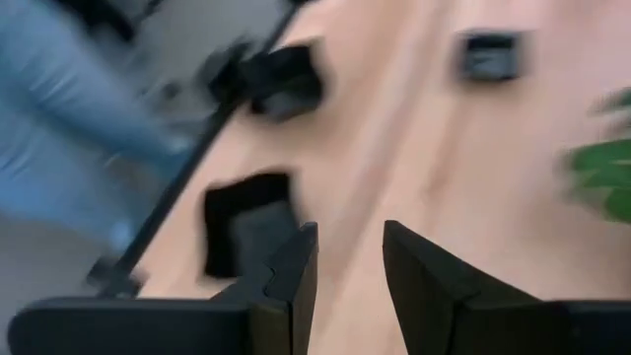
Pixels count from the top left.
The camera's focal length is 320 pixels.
<question>Is the gripper currently to the right of the green plant, so that it must move left?
a) Yes b) No</question>
<answer>b</answer>
<question>how much further forward from the jaw tips to the green plant
a) 2 cm b) 4 cm c) 18 cm d) 9 cm</question>
<answer>d</answer>
